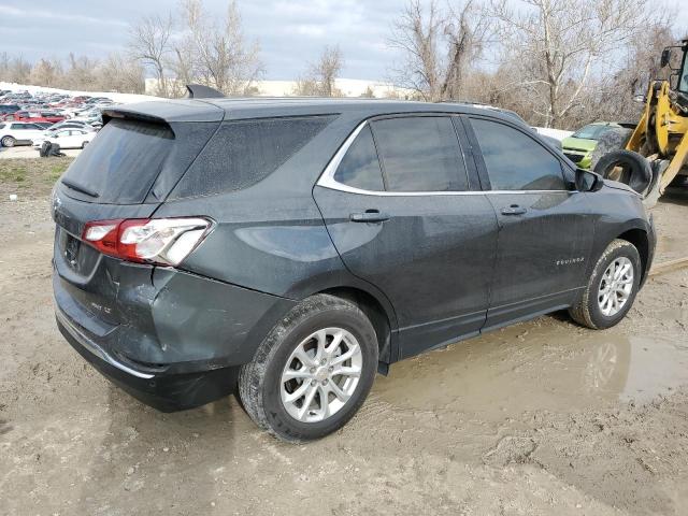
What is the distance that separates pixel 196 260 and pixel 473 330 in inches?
76.5

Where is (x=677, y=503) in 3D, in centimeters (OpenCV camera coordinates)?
(155, 114, 270)

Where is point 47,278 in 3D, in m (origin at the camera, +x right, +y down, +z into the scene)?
(-2.87, 0.20, 5.63)

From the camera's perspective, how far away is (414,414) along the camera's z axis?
342 centimetres

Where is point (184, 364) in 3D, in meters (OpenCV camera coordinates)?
(-0.72, 0.48, 2.60)

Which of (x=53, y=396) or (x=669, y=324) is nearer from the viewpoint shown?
(x=53, y=396)

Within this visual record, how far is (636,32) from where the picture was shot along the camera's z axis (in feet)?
78.8

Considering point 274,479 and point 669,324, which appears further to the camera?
point 669,324

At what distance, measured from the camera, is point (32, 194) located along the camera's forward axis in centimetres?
1002

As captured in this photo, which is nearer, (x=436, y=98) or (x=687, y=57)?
(x=687, y=57)

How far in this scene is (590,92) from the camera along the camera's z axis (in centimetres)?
2559

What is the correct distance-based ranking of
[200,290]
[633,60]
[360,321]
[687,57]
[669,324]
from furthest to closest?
1. [633,60]
2. [687,57]
3. [669,324]
4. [360,321]
5. [200,290]

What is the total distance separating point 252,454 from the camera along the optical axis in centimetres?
301

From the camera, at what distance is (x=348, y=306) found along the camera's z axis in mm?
3045

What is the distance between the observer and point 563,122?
25391 mm

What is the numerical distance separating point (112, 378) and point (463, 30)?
2782 centimetres

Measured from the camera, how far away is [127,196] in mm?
2672

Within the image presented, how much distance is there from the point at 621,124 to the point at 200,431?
43.5 ft

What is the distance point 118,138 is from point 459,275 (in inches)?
80.8

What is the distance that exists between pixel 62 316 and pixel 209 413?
3.19 ft

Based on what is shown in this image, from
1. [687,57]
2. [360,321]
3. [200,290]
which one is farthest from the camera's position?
[687,57]

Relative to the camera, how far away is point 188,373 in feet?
8.64

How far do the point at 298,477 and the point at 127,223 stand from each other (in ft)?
4.77
